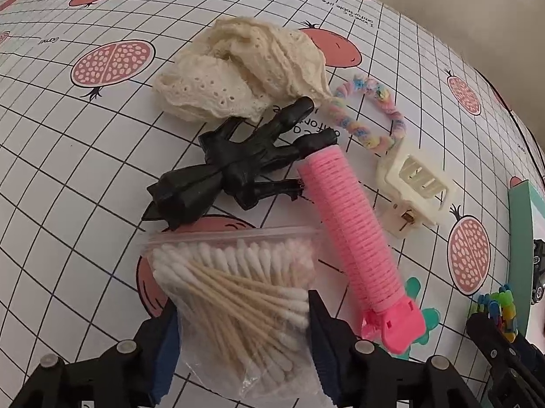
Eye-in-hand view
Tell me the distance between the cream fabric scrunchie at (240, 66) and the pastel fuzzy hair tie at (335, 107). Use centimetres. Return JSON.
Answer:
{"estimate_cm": 6.9}
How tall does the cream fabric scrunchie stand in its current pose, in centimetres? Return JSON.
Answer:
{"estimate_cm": 5.3}
